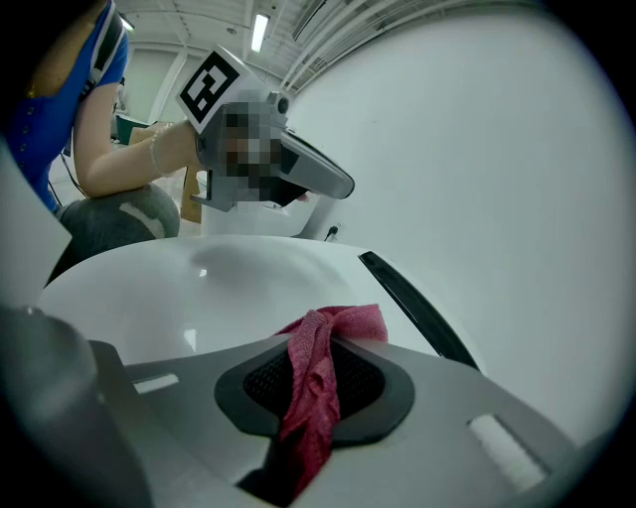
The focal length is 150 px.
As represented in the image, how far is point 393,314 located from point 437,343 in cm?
8.0

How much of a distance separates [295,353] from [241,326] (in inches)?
2.48

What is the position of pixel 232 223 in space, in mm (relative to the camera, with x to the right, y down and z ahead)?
(-401, -156, 622)

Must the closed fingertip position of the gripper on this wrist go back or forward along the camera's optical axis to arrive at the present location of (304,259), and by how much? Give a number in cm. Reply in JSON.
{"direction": "forward", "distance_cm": 12.3}

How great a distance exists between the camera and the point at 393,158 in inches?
20.70

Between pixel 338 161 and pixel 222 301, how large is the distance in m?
0.971

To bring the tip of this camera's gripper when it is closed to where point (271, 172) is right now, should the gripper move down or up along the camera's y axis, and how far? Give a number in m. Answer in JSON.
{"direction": "up", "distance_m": 0.128}

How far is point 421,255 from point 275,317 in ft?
1.449

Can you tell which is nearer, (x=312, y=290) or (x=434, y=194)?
(x=312, y=290)

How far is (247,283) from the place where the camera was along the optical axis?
0.505ft

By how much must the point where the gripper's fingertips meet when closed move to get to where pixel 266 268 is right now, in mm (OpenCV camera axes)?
(-60, -39, 77)

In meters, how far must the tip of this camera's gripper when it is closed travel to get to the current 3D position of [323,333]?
0.016

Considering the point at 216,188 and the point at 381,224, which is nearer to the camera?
the point at 216,188

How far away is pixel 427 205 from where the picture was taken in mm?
399

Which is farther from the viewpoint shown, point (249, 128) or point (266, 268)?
point (266, 268)

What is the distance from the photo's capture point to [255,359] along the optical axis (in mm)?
62

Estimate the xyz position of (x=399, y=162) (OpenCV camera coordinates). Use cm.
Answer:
(32.8, -38.7, 49.8)

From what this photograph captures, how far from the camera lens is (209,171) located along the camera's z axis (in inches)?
4.82

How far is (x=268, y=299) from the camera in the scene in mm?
148

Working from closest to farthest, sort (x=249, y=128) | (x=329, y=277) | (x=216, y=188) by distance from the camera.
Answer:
(x=249, y=128) < (x=216, y=188) < (x=329, y=277)

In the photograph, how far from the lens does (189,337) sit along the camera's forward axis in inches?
3.37

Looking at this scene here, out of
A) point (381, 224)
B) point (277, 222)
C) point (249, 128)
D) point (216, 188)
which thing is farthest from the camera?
point (277, 222)

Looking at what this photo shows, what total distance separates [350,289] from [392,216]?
0.419 meters

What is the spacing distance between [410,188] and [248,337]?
60.7cm

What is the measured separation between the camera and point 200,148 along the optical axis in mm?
91

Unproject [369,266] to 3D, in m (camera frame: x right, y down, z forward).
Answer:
(0.097, 0.017, 0.277)

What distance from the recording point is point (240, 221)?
63.3 centimetres
